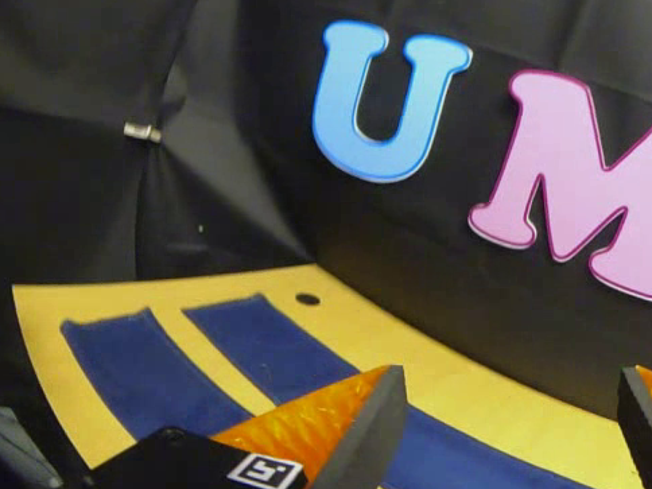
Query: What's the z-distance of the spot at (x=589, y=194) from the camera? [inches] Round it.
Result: I'd estimate 21 inches.
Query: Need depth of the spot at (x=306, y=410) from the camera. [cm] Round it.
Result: Approximately 13 centimetres.
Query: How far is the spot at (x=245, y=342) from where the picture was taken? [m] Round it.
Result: About 0.82 metres.
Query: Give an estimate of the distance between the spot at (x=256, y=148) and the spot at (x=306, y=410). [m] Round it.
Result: Straight line: 1.06 metres.
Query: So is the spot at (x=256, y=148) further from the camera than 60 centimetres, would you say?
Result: yep
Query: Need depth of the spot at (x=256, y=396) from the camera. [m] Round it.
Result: Its depth is about 0.67 metres.
